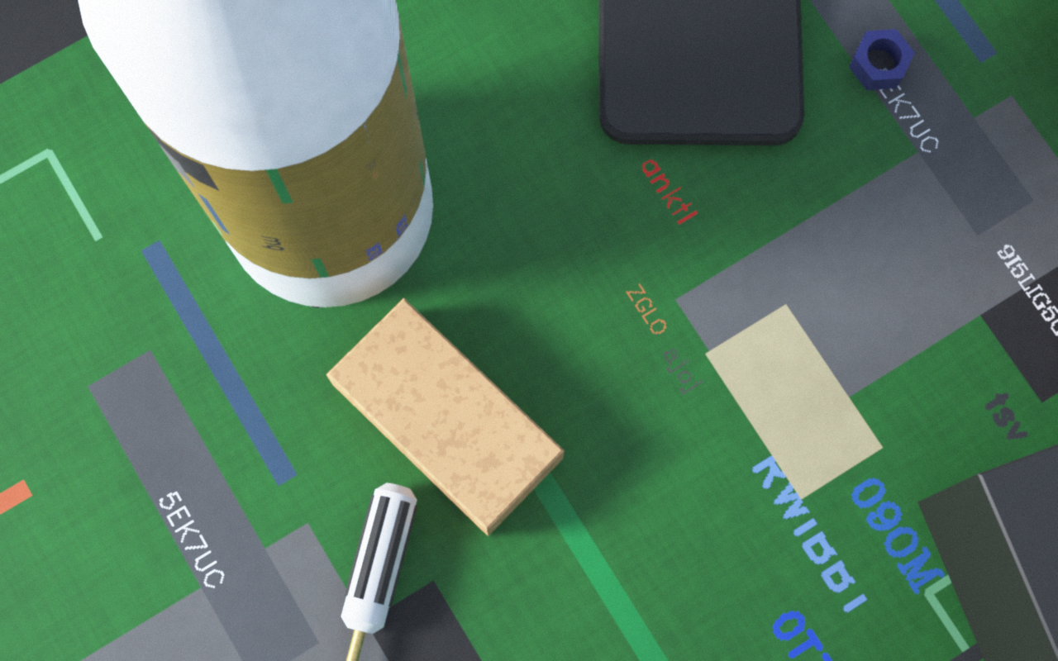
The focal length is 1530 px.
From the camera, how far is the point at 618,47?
56.2 cm

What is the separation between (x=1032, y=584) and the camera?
1.487ft

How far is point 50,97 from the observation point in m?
0.566

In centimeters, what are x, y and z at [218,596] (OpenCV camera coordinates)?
(-10.6, 9.1, 52.6)

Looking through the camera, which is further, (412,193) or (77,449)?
(77,449)

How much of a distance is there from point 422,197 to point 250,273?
0.071 metres

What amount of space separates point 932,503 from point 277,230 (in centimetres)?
23.6

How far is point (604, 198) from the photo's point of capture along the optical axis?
558 mm

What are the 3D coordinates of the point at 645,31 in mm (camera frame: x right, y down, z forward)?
(43, -110, 564)

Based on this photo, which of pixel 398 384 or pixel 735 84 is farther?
pixel 735 84

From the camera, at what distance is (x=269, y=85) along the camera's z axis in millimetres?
360

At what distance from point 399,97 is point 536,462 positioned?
14.6 cm

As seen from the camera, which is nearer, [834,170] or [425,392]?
[425,392]

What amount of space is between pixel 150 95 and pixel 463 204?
203 mm

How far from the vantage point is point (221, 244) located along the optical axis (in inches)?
21.81

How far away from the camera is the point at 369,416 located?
52.0 centimetres

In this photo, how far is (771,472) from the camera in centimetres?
53.6
